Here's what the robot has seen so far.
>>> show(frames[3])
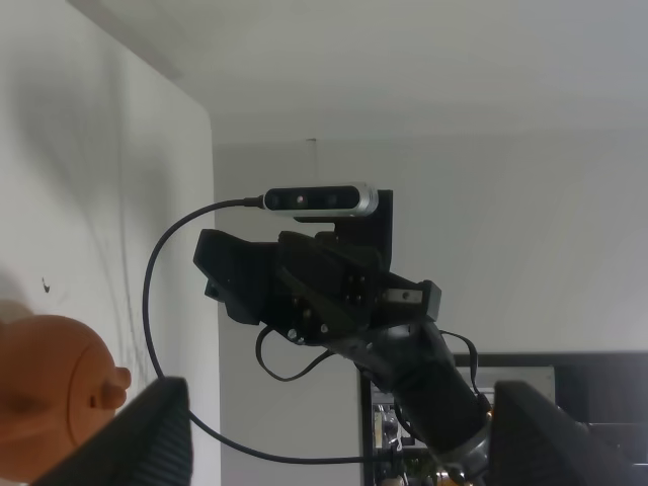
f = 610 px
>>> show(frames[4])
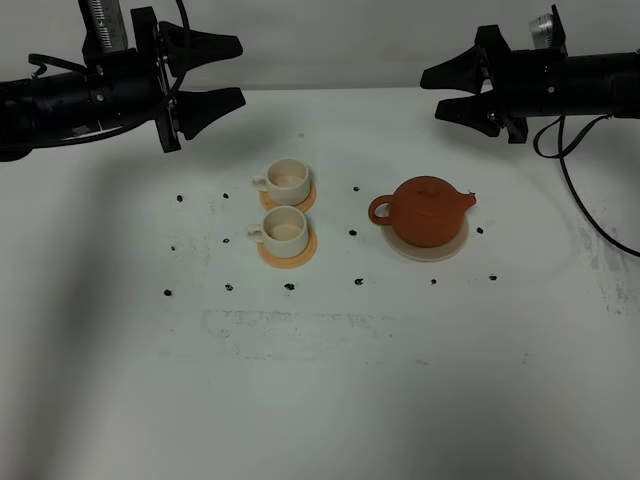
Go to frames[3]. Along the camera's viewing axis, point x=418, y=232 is 0.934 m out.
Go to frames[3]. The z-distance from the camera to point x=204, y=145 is 0.790 m.
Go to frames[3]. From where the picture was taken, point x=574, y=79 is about 0.711 m away.
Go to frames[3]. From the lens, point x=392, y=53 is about 0.631 m away.
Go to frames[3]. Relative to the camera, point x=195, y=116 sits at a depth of 0.761 m.
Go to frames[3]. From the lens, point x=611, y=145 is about 0.906 m away.
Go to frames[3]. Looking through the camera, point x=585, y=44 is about 0.618 m away.
